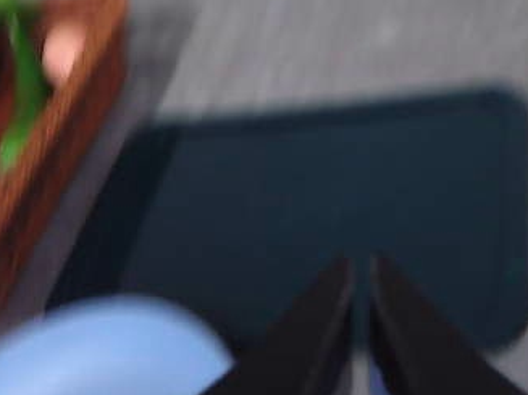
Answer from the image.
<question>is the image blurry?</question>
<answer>Yes, the whole photo looks soft and out of focus.</answer>
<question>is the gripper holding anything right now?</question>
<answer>no</answer>
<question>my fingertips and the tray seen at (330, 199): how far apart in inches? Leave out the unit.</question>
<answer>11.0</answer>
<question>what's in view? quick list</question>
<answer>dark tray, pale blue rounded object, brown-orange box with green and pinkish items, gripper, grey surface</answer>
